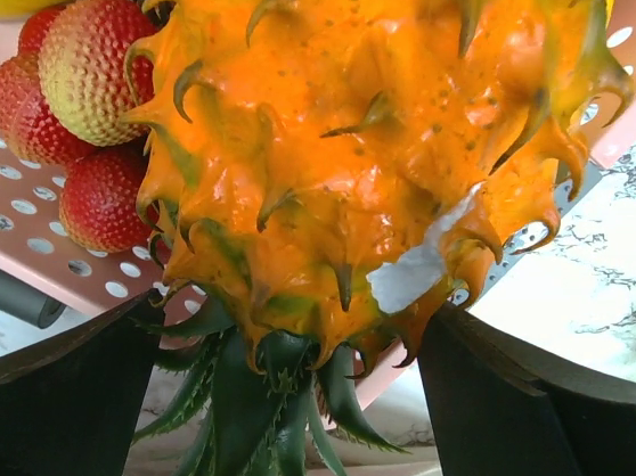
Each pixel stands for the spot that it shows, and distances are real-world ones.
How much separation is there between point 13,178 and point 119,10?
9.8cm

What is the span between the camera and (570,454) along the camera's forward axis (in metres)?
0.066

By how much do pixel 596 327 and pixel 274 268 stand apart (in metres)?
0.266

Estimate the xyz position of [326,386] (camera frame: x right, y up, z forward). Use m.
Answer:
(0.002, -0.041, 0.122)

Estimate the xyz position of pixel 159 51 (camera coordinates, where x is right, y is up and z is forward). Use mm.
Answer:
(-30, 35, 84)

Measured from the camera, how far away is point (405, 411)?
287mm

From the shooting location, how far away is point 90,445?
101mm

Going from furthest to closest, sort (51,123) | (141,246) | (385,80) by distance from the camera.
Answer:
(141,246), (51,123), (385,80)

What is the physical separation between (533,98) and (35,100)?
5.37 inches

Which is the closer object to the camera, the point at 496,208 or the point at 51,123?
the point at 496,208

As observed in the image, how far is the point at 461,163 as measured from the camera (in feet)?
0.252

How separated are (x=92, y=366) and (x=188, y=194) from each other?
0.165ft

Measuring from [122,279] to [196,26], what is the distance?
118 mm

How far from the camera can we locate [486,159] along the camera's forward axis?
78mm

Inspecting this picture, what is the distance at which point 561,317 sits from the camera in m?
0.269

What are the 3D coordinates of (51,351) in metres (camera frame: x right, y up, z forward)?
(-0.057, -0.024, 0.092)

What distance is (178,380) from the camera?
0.863ft

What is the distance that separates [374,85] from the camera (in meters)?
0.073

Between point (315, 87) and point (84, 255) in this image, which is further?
point (84, 255)

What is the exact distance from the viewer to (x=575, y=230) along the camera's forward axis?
0.248 metres

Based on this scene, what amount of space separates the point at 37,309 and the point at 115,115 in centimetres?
14.2

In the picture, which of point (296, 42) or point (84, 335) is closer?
point (296, 42)

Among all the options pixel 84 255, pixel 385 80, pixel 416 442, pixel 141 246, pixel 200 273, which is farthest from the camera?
pixel 416 442
